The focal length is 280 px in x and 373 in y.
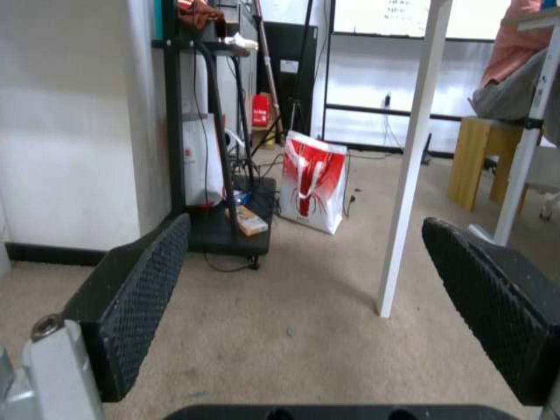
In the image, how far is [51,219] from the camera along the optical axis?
3.117 ft

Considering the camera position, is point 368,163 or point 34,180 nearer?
point 34,180

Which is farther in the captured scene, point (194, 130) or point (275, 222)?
point (275, 222)

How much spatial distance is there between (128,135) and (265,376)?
2.182 ft

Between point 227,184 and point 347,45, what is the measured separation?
2.195m

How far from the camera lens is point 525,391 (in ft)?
0.241

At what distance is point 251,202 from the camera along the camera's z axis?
4.359 ft

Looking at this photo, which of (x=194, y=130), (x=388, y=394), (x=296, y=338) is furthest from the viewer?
(x=194, y=130)

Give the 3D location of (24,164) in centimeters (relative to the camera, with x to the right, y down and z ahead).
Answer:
(-81.6, -11.0, 89.5)

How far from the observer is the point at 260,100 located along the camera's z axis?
8.303 ft

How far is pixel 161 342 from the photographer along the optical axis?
0.756m

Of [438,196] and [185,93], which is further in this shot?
[438,196]

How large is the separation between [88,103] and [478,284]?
1.017 m

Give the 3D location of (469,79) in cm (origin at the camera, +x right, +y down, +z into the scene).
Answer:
(186.5, -97.3, 278.0)

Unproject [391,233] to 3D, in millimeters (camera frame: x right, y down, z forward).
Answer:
(322, 50, 823)

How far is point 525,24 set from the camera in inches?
45.14

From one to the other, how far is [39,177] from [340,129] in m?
2.536

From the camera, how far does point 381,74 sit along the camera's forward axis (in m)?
2.796

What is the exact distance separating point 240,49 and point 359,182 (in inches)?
50.35

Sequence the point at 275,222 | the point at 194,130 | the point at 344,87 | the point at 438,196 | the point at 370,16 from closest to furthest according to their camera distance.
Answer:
1. the point at 194,130
2. the point at 275,222
3. the point at 438,196
4. the point at 370,16
5. the point at 344,87

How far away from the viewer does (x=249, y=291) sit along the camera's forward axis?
0.962 metres

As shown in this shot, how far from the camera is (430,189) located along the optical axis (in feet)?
6.807

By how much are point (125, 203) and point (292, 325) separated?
0.618m
